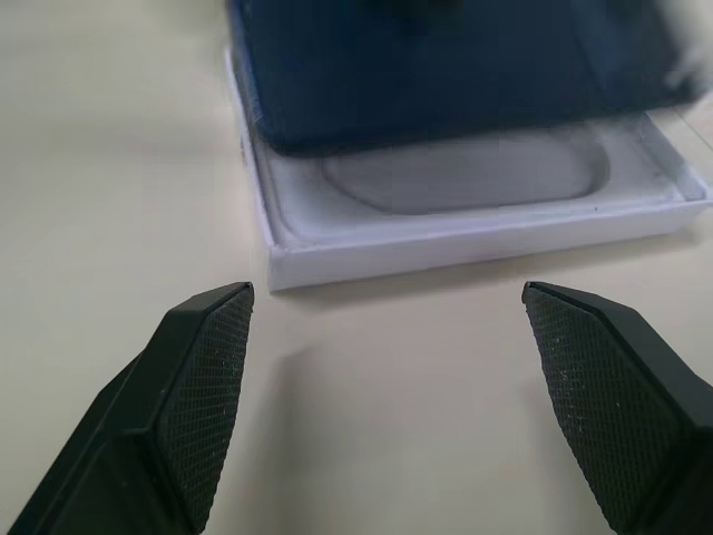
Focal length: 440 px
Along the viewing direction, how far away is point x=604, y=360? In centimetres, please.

7.1 cm.

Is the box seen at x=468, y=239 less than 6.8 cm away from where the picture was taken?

No.

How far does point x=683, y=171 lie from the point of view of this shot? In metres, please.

0.181 m.

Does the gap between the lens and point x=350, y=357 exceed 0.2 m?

No.

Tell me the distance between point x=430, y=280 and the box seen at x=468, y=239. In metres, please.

0.019 m.

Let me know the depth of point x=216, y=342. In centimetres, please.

7.7 cm.

